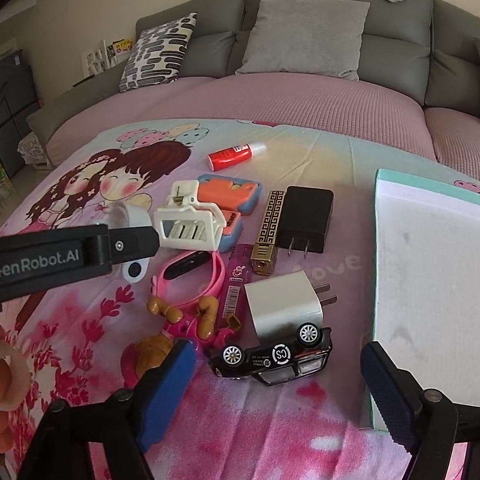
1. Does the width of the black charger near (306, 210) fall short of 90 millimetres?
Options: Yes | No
Yes
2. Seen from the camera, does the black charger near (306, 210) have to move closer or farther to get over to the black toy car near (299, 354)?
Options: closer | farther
closer
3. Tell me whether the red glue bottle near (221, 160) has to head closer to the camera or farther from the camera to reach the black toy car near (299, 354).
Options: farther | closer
closer
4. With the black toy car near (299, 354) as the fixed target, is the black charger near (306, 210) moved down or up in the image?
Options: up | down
down
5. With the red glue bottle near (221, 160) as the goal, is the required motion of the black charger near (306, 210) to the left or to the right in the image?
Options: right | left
left
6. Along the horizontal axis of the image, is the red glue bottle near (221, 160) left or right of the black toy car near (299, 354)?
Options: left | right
left
